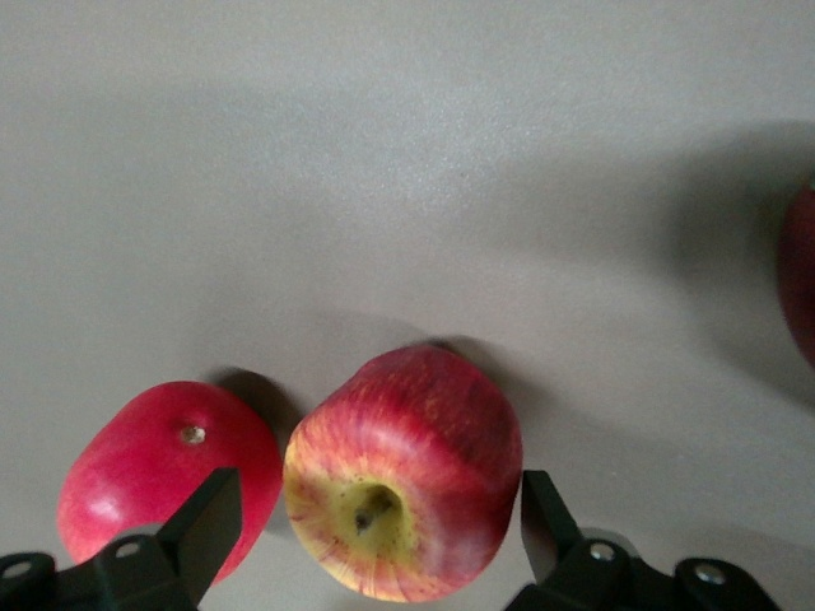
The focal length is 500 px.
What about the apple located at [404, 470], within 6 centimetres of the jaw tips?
Yes

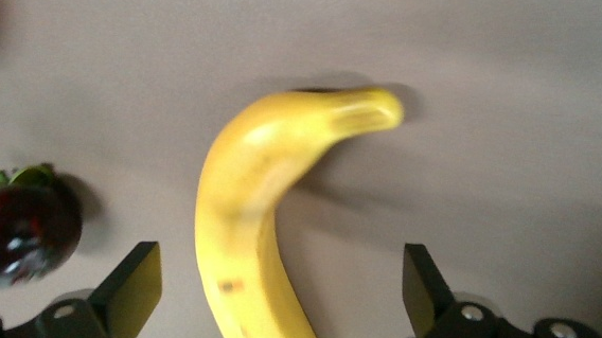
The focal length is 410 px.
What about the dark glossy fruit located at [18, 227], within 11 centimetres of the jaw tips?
No

